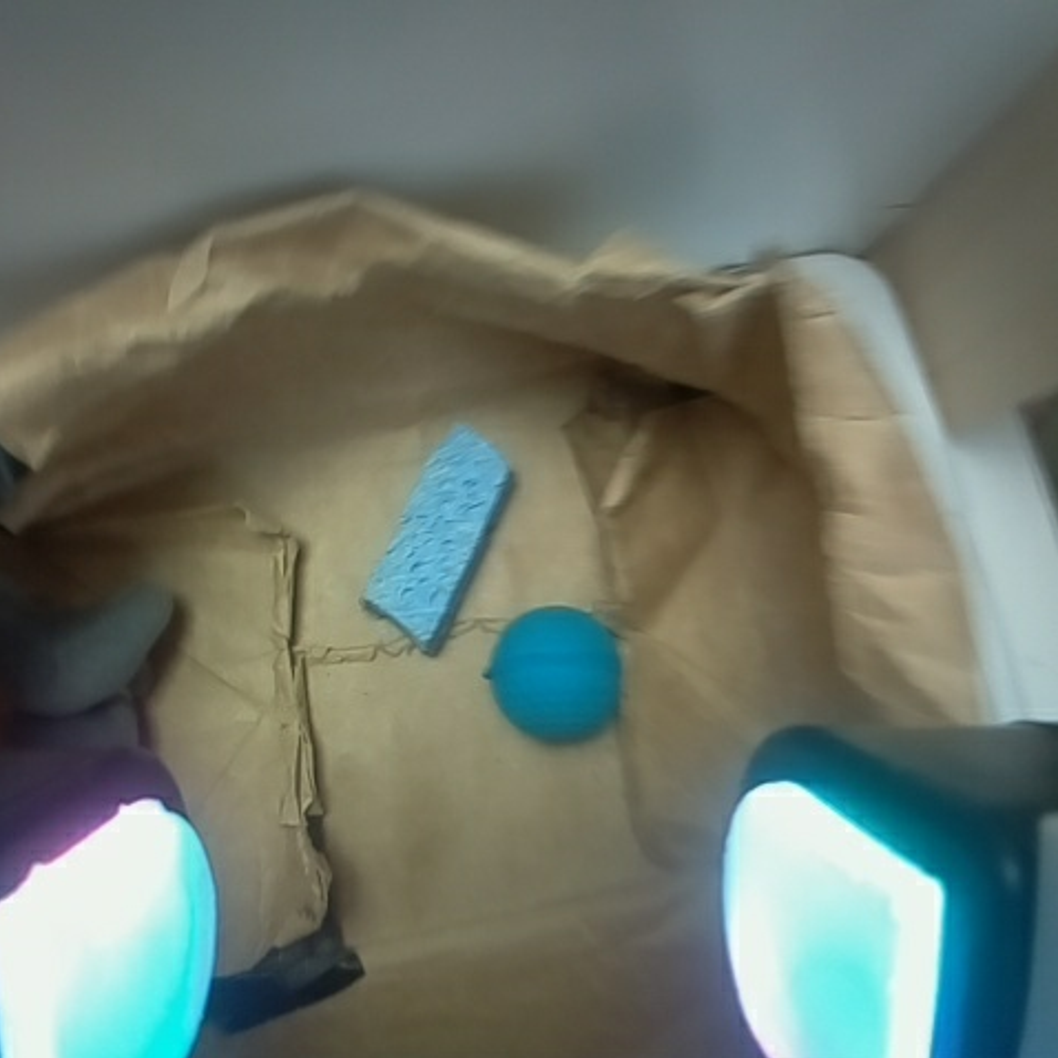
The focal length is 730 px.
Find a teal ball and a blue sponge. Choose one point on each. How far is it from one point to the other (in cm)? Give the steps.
Teal ball: pixel (554, 673), depth ≈ 22.6 cm
Blue sponge: pixel (417, 587), depth ≈ 23.4 cm
Gap across the image ≈ 5.0 cm
Depth gap = 23.4 - 22.6 = 0.8 cm
Straight-line distance = √(gap across the image² + depth gap²) = √(5.0² + 0.8²) = 5.1 cm
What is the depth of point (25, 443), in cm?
17.6
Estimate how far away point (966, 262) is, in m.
0.21
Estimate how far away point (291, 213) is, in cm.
16.9
